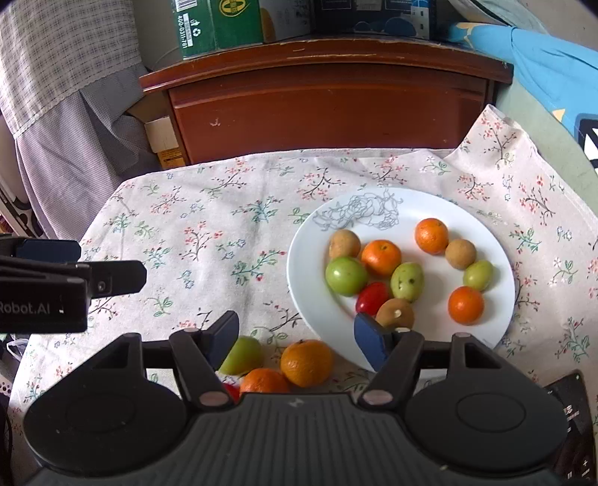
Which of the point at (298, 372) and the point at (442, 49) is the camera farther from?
I'd go with the point at (442, 49).
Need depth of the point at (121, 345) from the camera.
Roughly 7.3cm from the viewpoint.
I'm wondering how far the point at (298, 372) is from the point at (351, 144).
Around 30.2cm, point to point.
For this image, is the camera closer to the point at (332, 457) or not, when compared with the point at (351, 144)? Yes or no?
Yes.
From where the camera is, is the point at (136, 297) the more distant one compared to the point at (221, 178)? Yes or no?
No.
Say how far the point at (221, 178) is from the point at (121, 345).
That's roughly 31.3cm.
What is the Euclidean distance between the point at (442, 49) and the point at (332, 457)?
Looks like 35.9cm.
